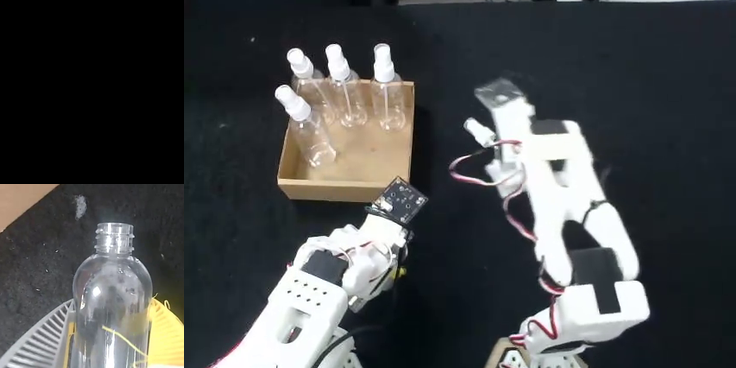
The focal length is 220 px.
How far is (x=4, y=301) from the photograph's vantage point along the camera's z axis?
0.156 meters

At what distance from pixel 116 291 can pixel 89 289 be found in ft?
0.046

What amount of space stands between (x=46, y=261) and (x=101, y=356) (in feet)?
0.233

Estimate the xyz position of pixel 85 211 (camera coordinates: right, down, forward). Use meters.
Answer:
(-0.004, -0.041, 0.139)

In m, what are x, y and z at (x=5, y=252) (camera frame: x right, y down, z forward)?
(-0.058, -0.016, 0.152)

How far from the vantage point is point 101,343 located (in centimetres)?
10.9

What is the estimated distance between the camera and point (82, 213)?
139mm

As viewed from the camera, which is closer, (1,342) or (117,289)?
(117,289)

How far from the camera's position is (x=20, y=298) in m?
0.153

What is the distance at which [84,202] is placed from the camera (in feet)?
0.454

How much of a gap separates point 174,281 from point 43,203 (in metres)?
0.097

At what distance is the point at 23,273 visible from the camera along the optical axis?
0.151m

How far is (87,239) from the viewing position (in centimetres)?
14.0

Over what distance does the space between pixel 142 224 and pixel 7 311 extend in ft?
0.353

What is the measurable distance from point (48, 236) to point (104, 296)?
6.2 centimetres

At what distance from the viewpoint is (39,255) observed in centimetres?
14.8

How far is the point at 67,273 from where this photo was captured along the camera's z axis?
145 mm

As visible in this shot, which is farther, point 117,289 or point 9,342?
point 9,342

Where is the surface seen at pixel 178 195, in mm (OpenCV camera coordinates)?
(52, -48, 127)

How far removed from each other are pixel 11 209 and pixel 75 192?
0.131ft
